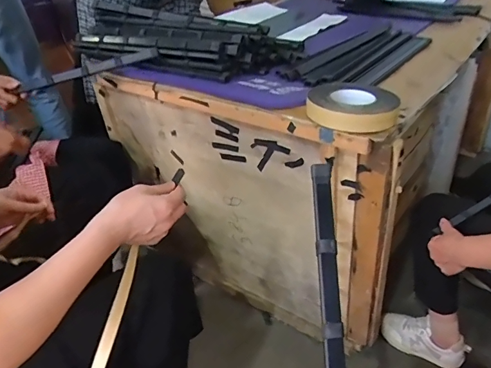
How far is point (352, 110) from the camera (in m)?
0.717
